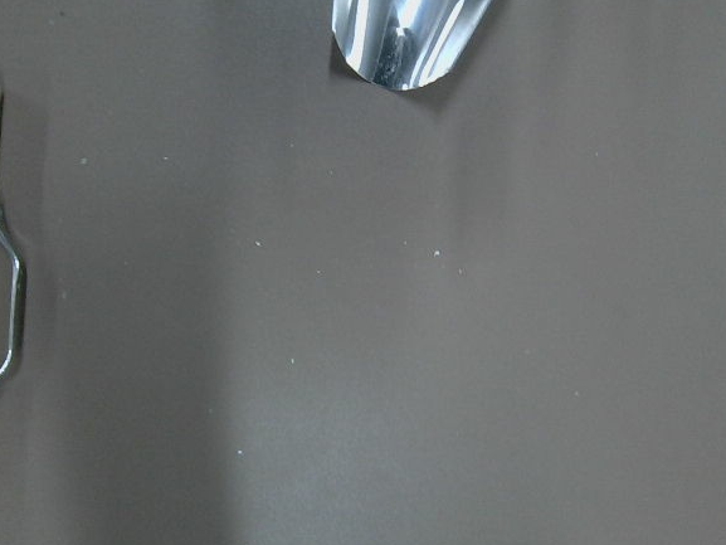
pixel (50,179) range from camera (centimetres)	32.2
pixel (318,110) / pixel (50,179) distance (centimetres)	15.1
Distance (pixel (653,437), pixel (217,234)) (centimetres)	29.1
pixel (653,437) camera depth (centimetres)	35.5
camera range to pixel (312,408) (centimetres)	33.8
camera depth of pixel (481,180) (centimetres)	34.0
